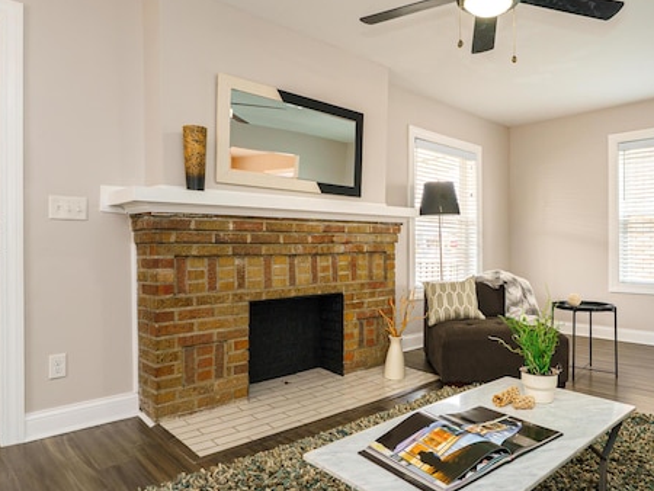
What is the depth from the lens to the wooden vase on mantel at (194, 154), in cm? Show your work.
Edges: (194, 124), (194, 190)
Physical size across the line of sight ≈ 37.7 cm
Size in pixels = 190 - 124 = 66 px
Focal length ≈ 470 px
Distance from the camera = focal length × physical size / size in pixels = 470 × 37.7 / 66 = 268.5 cm
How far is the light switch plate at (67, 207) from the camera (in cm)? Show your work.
Edges: (47, 207), (87, 209)
Physical size across the line of sight ≈ 22.1 cm
Size in pixels = √((87 - 47)² + (209 - 207)²) = 40 px
Distance from the camera = focal length × physical size / size in pixels = 470 × 22.1 / 40 = 259.7 cm
